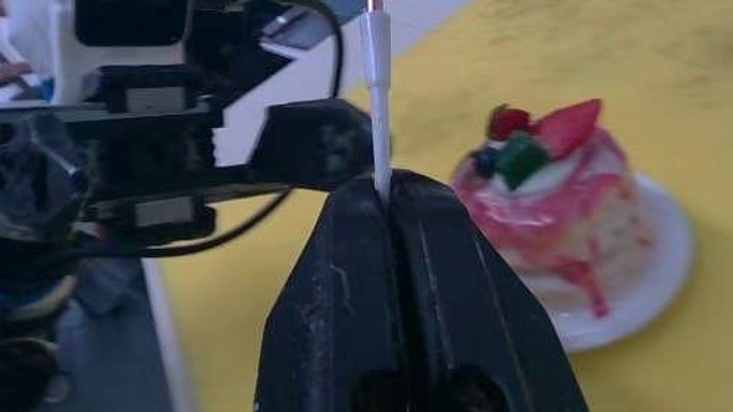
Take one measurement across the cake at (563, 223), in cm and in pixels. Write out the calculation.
Physical size ≈ 10.3 cm
Endpoints: (509, 106), (606, 317)
Apparent size = √((606 − 509)² + (317 − 106)²) = 232 px
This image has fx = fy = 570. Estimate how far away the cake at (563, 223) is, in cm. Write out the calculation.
Depth = focal length × physical size / apparent size = 570 × 10.3 / 232 = 25.3 cm
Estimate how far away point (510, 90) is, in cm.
45.1
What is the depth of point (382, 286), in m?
0.066
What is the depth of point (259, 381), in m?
0.060
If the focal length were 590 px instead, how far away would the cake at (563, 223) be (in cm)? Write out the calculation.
Depth = focal length × physical size / apparent size = 590 × 10.3 / 232 = 26.2 cm
